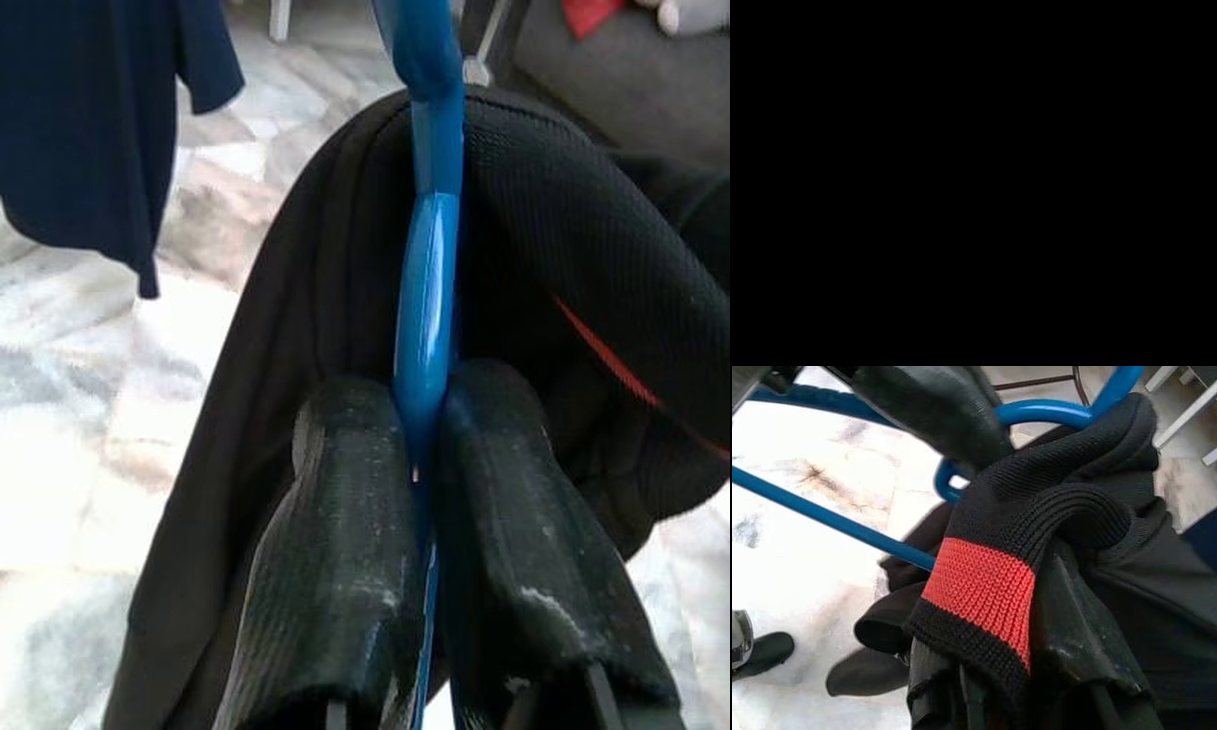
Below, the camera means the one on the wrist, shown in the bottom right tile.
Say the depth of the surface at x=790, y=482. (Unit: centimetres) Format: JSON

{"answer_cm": 88.4}

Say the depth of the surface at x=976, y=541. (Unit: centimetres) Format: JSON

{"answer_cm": 6.7}

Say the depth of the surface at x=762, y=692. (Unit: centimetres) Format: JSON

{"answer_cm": 70.3}

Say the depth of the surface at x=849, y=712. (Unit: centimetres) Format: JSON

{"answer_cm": 73.7}

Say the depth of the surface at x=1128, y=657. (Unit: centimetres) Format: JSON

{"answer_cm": 6.4}

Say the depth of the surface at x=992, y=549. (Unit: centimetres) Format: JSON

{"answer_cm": 6.5}

